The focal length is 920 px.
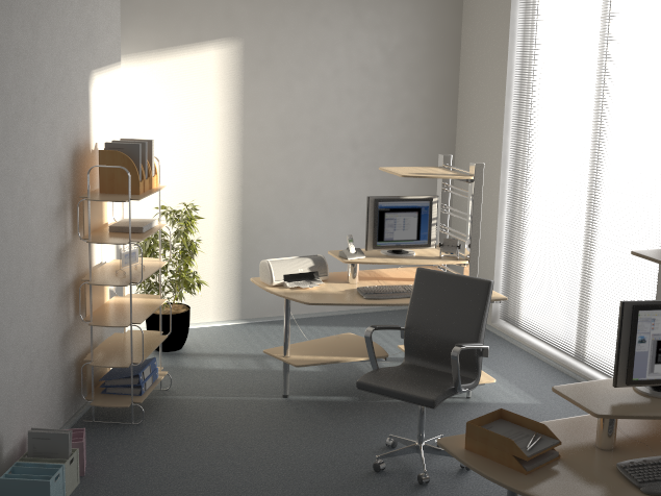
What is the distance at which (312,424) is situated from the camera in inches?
227

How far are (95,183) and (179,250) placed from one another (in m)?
1.24

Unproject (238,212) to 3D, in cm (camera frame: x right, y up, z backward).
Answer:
(-74, 29, -762)

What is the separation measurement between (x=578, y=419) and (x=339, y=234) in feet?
13.7

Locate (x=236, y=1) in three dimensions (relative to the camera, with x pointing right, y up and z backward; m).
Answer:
(-0.73, 1.92, -7.25)

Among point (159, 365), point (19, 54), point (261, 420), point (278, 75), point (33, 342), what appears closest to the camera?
point (19, 54)

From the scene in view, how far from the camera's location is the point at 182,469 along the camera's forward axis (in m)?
5.15

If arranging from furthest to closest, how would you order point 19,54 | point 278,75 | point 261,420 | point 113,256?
1. point 278,75
2. point 113,256
3. point 261,420
4. point 19,54

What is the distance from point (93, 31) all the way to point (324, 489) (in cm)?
307

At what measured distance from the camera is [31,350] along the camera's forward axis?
5.14 m

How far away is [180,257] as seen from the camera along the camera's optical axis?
23.3ft

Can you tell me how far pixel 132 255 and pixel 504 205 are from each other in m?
3.19

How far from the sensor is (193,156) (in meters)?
7.40

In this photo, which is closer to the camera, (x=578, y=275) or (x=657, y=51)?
(x=657, y=51)

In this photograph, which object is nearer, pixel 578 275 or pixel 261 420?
pixel 261 420

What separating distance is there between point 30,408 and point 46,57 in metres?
1.90

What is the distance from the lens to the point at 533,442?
3594 mm

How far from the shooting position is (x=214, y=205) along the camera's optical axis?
7.54 m

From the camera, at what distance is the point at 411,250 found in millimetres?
6526

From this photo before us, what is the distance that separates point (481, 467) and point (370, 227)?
9.66ft

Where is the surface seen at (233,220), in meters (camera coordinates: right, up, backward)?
(-0.78, 0.23, -7.62)

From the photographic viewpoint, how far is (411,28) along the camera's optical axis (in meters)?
7.80

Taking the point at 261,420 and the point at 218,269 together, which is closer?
the point at 261,420
